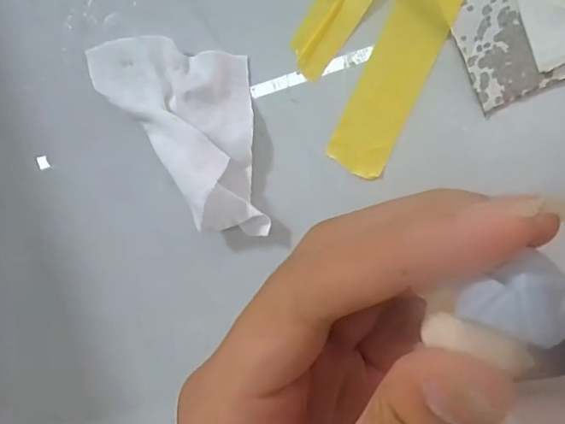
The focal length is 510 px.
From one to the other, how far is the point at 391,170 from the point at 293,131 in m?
0.035

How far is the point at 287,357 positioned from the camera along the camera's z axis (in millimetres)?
97

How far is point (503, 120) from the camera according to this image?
0.162m

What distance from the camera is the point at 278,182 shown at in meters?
0.171

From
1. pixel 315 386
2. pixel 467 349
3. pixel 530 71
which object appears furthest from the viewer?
pixel 530 71

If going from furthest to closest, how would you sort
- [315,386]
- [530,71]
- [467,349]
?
1. [530,71]
2. [315,386]
3. [467,349]

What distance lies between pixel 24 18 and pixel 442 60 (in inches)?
5.99

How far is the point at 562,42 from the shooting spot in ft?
0.503

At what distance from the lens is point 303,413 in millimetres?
114

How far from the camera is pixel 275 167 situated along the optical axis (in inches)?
6.73

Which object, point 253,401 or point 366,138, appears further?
point 366,138

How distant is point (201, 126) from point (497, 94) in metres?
0.094

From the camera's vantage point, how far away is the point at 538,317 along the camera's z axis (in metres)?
0.083

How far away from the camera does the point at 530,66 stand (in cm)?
15.7

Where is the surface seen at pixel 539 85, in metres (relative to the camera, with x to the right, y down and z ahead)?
(0.081, -0.040, 0.159)

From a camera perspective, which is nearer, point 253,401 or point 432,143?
point 253,401

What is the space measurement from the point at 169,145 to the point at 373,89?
6.8cm

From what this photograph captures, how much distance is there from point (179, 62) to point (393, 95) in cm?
7.1

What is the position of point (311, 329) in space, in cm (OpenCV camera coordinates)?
(0.6, 2.2, 9.6)

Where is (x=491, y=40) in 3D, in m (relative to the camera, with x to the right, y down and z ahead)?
(0.065, -0.053, 0.157)

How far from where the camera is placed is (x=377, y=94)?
0.166 meters

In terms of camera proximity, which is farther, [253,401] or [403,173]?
[403,173]
